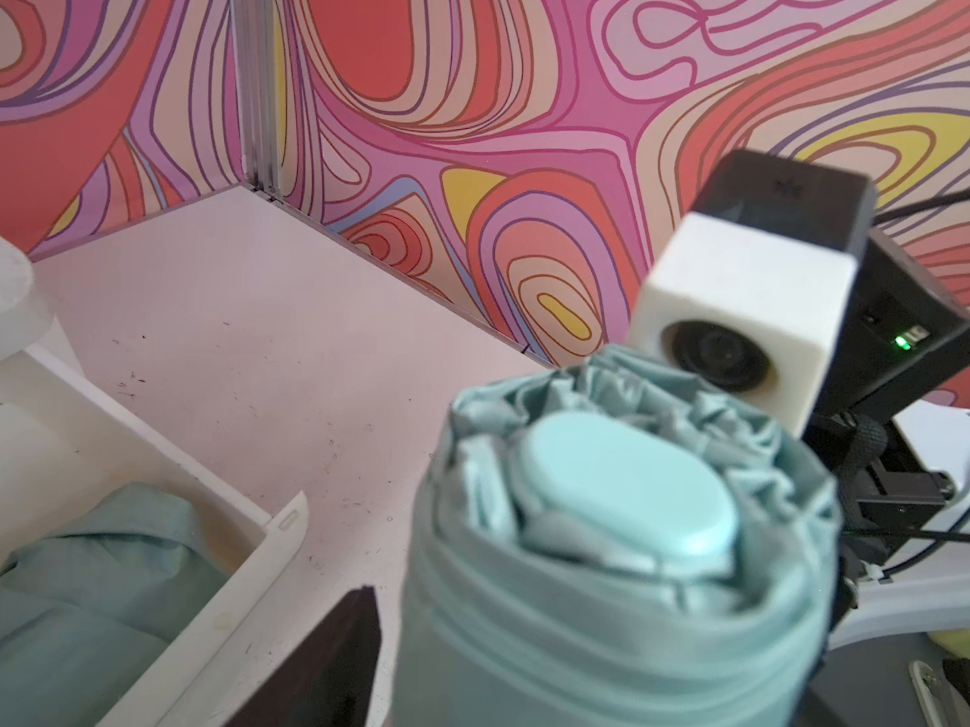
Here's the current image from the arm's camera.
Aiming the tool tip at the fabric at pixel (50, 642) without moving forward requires 158 millimetres to the left and 55 millimetres down.
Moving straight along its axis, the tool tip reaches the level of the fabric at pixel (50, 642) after 30 millimetres.
